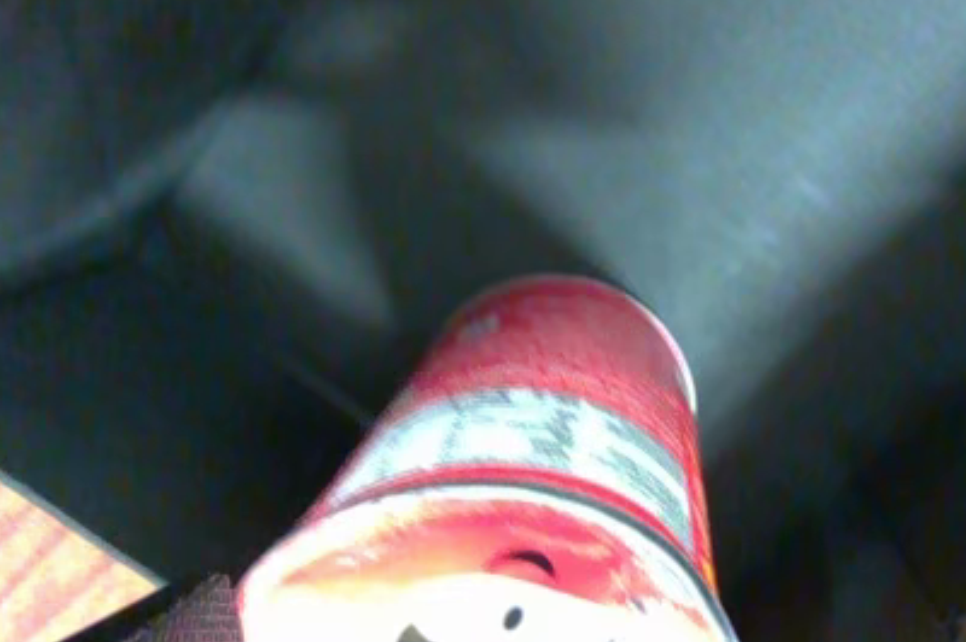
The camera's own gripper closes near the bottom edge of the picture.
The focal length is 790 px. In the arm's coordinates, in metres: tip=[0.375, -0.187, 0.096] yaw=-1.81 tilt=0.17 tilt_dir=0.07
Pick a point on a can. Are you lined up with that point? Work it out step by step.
Can: pixel (486, 631)
Where the gripper would land: (585, 620)
Gap right in the image: about -0.011 m
Gap up in the image: about -0.001 m
Image right, in the arm's axes = (cos(yaw), sin(yaw)) = (cos(-1.81), sin(-1.81)) = (-0.237, -0.972)
Image up, in the arm's axes = (-sin(yaw), cos(yaw)) = (0.972, -0.237)
Move = gap right * image right + gap up * image up = -0.011 * (-0.237, -0.972) + (-0.001) * (0.972, -0.237) = (0.002, 0.011) m
Goal = tip + move = (0.375, -0.187) + (0.002, 0.011) = (0.377, -0.176) m
Distance to move = sqrt(0.002^2 + 0.011^2) = 0.011 m
Lined up (within 0.02 m)? 0.011 < 0.02, so yes
